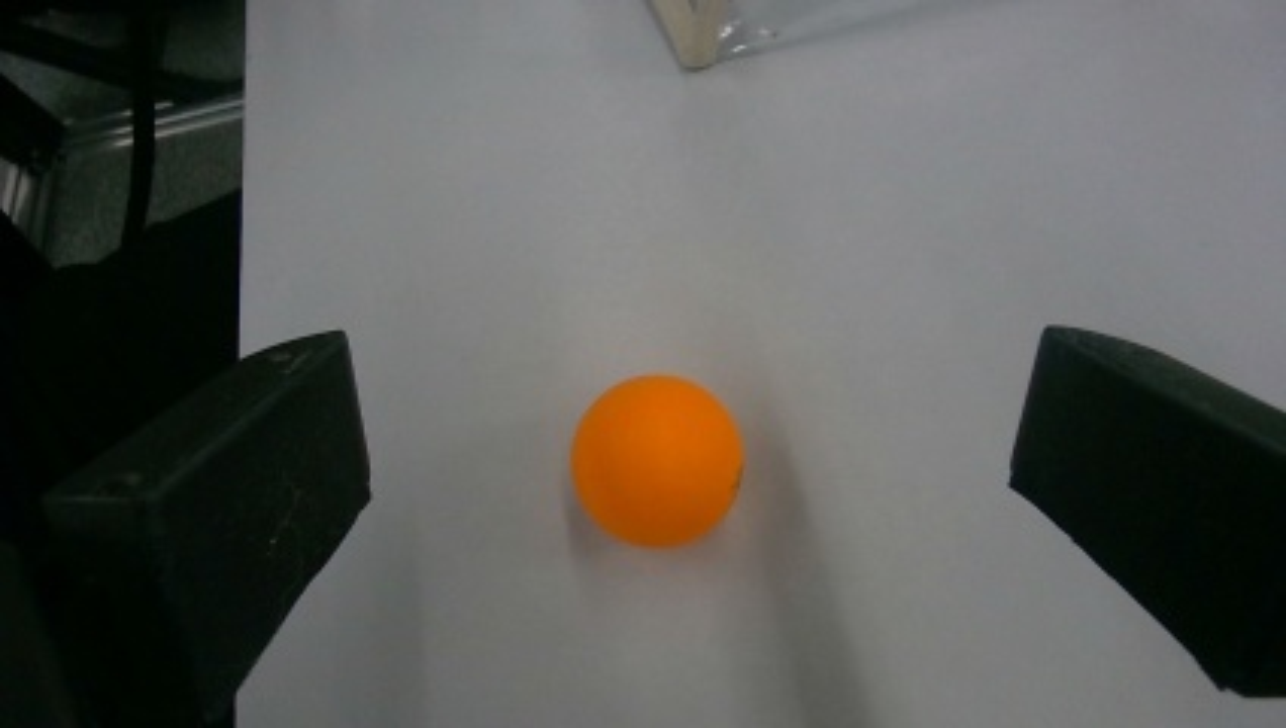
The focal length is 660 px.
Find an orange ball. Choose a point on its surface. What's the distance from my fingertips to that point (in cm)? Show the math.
Where the fingertips would meet: pixel (694, 402), depth ~ 11.2 cm
Orange ball: pixel (659, 441), depth ~ 14.2 cm
Ahead = object depth - fingertip depth = 14.2 - 11.2 = 3.0 cm
Right of the fingertips ~ -0.5 cm
Down from the fingertips ~ 1.0 cm
Straight-line distance = sqrt(ahead**2 + right**2 + down**2) = sqrt(3.0**2 + (-0.5)**2 + 1.0**2) = 3.2 cm
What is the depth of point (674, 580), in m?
0.164
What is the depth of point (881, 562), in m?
0.162
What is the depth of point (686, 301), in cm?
19.6
